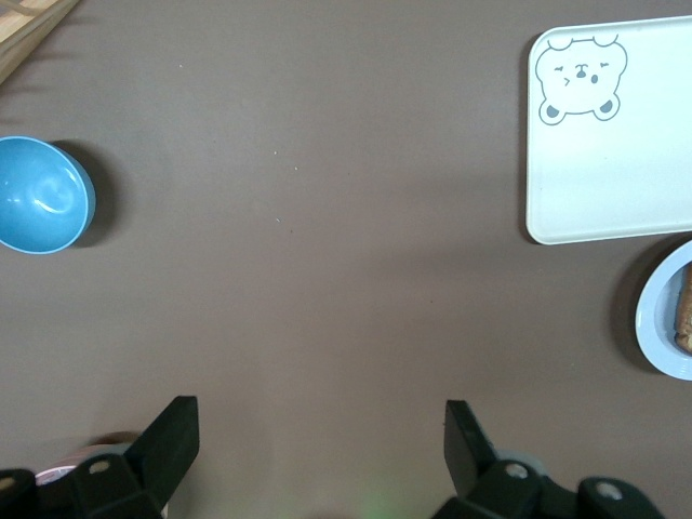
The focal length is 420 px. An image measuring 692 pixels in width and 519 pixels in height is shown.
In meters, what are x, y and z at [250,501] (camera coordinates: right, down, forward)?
(-0.157, 0.375, 0.657)

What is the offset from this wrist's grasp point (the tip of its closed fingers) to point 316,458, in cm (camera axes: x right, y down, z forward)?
(-4.1, 23.8, 47.8)

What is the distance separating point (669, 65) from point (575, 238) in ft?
0.784

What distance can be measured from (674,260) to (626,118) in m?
0.199

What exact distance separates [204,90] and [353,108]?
183mm

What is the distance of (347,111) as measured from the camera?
523 mm

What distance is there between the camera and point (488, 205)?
0.559 meters

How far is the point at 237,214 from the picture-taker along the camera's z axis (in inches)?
21.56

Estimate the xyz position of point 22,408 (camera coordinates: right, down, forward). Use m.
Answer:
(-0.474, 0.209, 0.602)

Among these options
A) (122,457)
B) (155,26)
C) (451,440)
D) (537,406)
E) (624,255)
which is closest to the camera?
(122,457)

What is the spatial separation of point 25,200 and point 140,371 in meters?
0.266

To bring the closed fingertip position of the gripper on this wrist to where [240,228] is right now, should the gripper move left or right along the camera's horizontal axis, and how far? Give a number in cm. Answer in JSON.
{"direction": "left", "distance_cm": 13.3}

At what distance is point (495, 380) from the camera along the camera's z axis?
622mm

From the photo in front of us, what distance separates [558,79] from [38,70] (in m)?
0.635

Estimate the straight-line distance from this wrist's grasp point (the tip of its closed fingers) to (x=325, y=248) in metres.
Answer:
0.409

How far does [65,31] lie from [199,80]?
6.27 inches

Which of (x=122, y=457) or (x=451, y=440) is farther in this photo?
(x=451, y=440)

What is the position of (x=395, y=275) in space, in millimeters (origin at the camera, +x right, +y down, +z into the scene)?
(62, 15, 577)

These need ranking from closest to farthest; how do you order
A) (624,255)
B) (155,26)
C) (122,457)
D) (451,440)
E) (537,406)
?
(122,457), (451,440), (155,26), (624,255), (537,406)

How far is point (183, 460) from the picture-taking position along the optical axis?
0.138 meters

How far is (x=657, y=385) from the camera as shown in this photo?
25.08 inches

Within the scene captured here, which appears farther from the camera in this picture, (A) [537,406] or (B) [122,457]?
(A) [537,406]

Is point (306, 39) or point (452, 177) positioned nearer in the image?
point (306, 39)

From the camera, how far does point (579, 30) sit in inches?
20.12

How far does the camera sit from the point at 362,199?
1.804 ft

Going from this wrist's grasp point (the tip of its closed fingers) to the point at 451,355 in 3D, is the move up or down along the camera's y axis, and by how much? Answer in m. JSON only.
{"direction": "down", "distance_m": 0.070}

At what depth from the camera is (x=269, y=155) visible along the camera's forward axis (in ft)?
1.744
